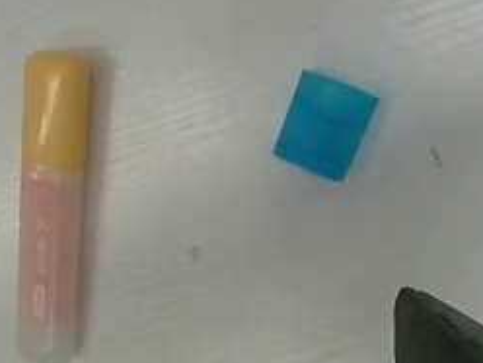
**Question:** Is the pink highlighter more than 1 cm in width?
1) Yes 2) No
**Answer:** 1

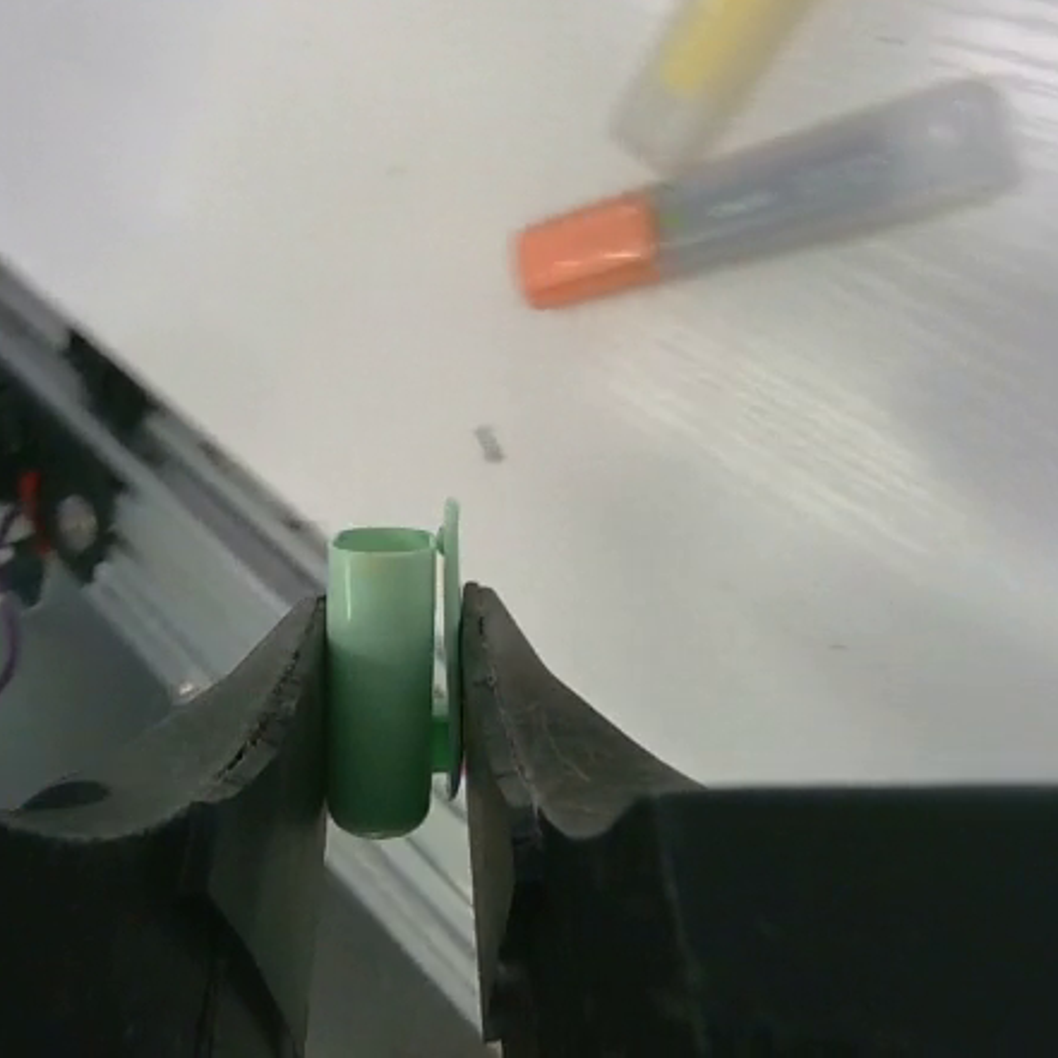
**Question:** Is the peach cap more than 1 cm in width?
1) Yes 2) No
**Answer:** 1

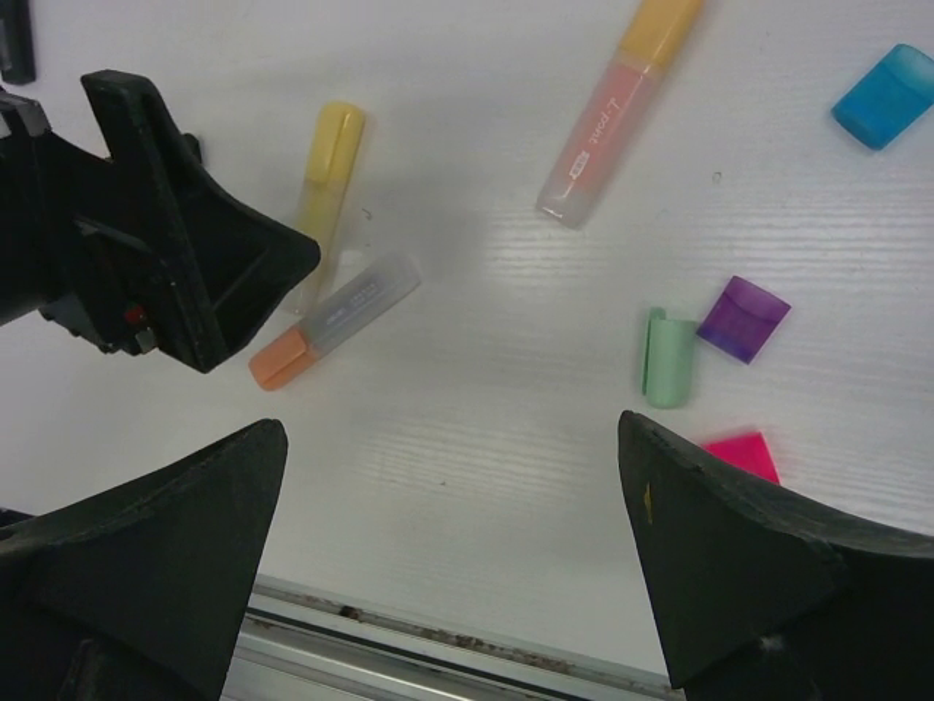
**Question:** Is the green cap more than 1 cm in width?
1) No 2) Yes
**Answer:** 2

